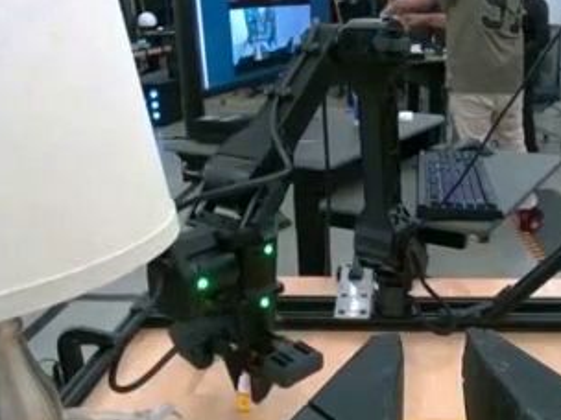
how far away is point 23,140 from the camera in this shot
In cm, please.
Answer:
33.3 cm
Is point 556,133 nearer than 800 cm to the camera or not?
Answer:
yes
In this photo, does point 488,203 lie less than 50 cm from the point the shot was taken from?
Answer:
no
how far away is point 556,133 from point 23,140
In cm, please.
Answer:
523.5 cm
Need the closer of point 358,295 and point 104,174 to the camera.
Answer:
point 104,174
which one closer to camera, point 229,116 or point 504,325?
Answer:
point 504,325
